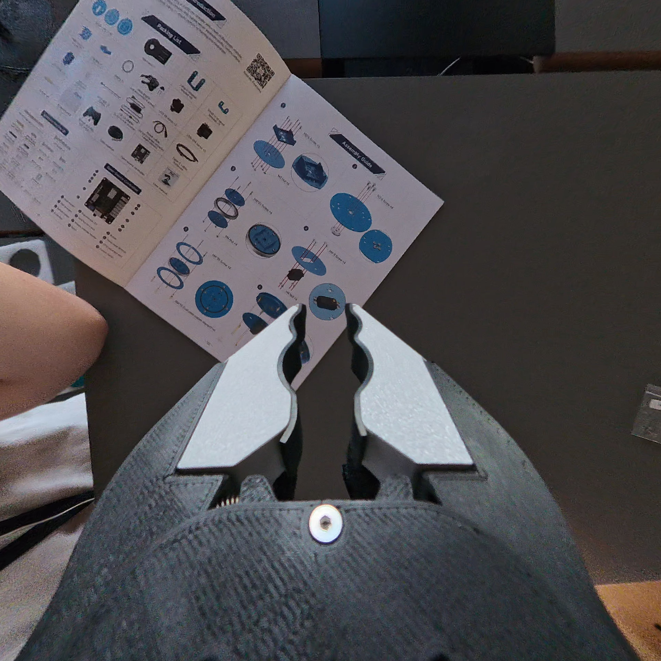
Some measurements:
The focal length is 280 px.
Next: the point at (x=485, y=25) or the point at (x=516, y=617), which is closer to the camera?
the point at (x=516, y=617)
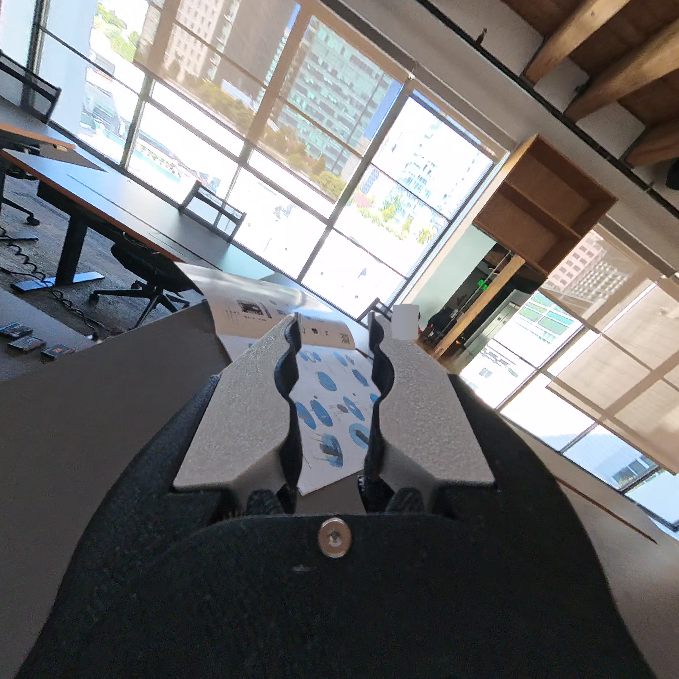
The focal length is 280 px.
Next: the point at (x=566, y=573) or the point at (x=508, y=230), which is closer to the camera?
the point at (x=566, y=573)
